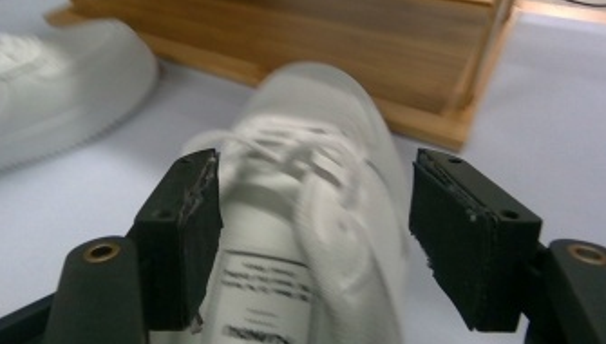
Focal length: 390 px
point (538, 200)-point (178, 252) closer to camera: Point (178, 252)
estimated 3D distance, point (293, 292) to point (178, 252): 2 inches
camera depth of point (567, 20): 15 inches
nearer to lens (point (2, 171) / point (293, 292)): Point (293, 292)
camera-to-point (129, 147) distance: 11 inches
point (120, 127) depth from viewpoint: 12 inches
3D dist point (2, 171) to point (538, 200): 14 inches
